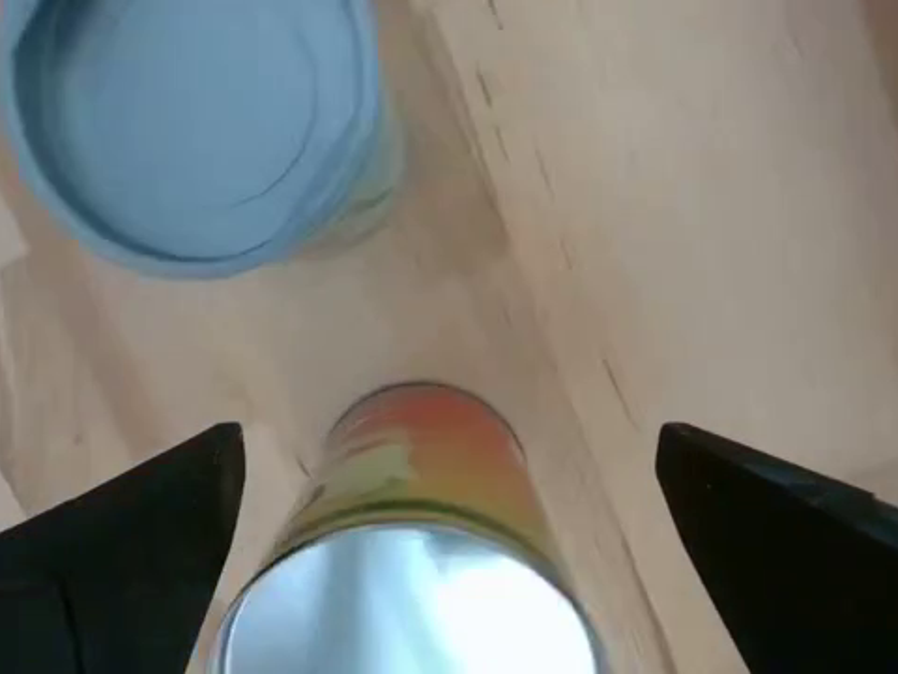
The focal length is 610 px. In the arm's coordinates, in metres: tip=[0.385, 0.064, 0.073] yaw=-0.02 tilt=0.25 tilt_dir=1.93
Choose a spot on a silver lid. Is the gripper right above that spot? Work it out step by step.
Silver lid: pixel (401, 598)
Where the gripper would land: (464, 368)
Offset right in the image ≈ -0.010 m
Offset up in the image ≈ -0.020 m
Image right, in the arm's axes = (cos(yaw), sin(yaw)) = (cos(-0.02), sin(-0.02)) = (1.000, -0.020)
Image up, in the arm's axes = (-sin(yaw), cos(yaw)) = (0.020, 1.000)
Move = offset right * image right + offset up * image up = -0.010 * (1.000, -0.020) + (-0.020) * (0.020, 1.000) = (-0.010, -0.020) m
Target = tip + move = (0.385, 0.064) + (-0.010, -0.020) = (0.375, 0.044) m
Length of the move = sqrt((-0.010)^2 + (-0.020)^2) = 0.022 m
Lined up (within 0.02 m)? 0.022 >= 0.02, so no
